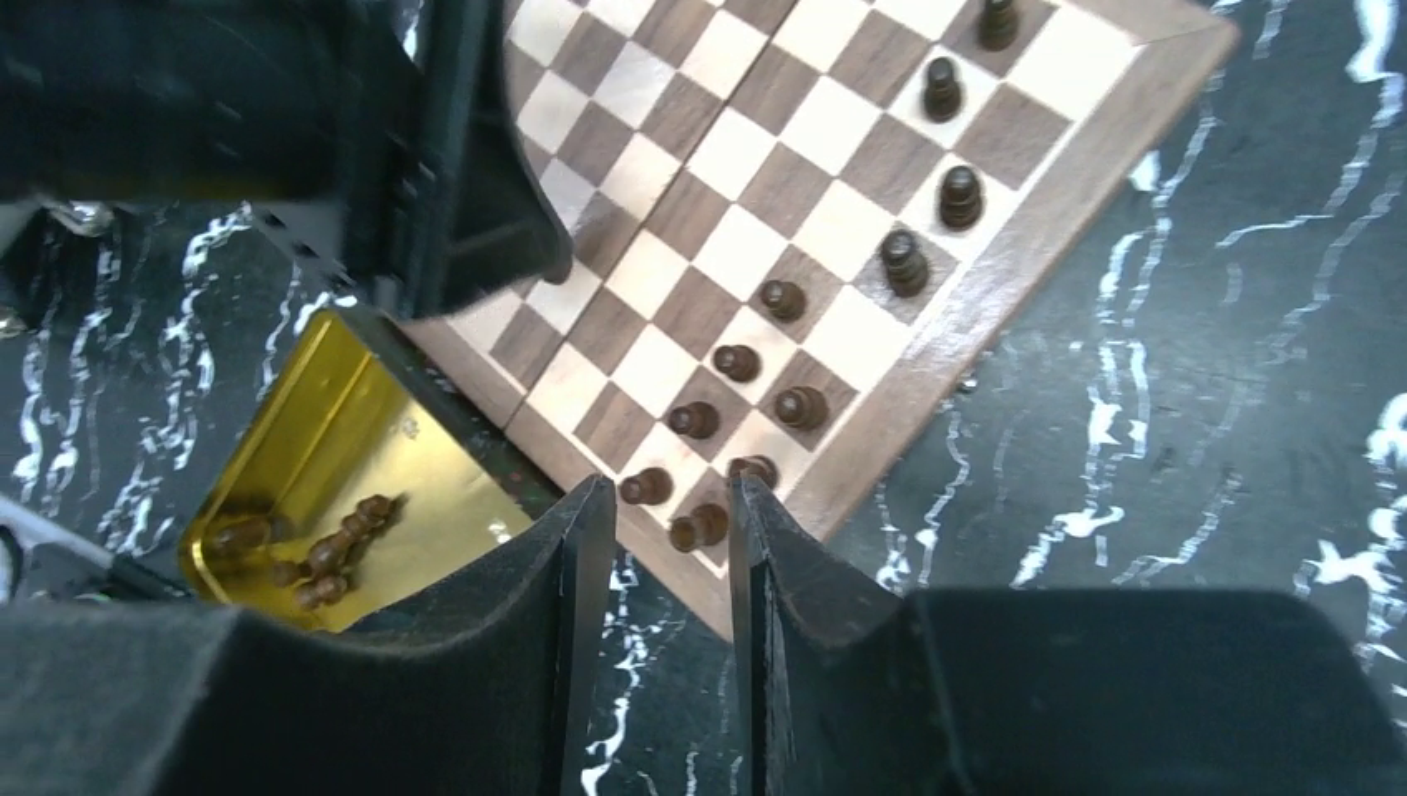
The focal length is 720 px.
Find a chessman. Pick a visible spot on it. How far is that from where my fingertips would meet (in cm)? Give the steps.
Where the fingertips would meet: pixel (666, 490), depth ~ 14.9 cm
Chessman: pixel (319, 571), depth ~ 38.5 cm
Ahead = object depth - fingertip depth = 38.5 - 14.9 = 23.6 cm
Right of the fingertips ~ -20.0 cm
Down from the fingertips ~ 7.2 cm
Straight-line distance = sqrt(ahead**2 + right**2 + down**2) = sqrt(23.6**2 + (-20.0)**2 + 7.2**2) = 31.8 cm
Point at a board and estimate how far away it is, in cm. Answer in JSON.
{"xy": [783, 158], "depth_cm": 29.0}
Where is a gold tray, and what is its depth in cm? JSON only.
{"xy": [359, 430], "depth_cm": 39.3}
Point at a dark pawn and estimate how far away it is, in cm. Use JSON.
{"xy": [906, 266], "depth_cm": 24.3}
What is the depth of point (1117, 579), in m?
0.267
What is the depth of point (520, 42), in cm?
33.8
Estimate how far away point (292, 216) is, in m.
0.204
